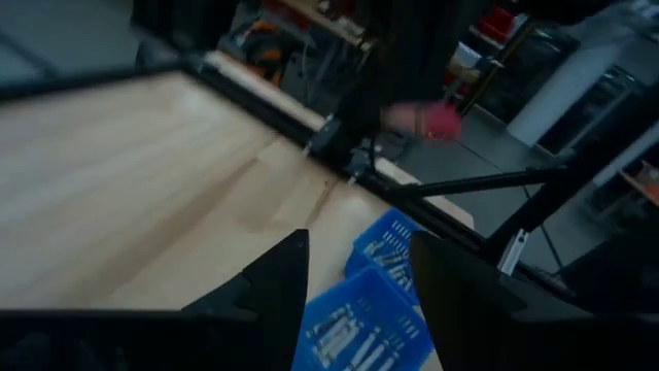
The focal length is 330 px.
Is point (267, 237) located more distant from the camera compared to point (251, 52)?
no
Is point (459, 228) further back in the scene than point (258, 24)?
no
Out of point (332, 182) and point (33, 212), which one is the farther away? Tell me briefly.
It would be point (332, 182).
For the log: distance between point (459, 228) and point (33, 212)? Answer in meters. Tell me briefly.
The distance is about 0.677 metres.
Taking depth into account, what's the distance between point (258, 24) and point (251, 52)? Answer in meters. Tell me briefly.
roughly 0.304 metres
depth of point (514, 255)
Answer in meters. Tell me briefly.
It's roughly 0.597 metres from the lens.
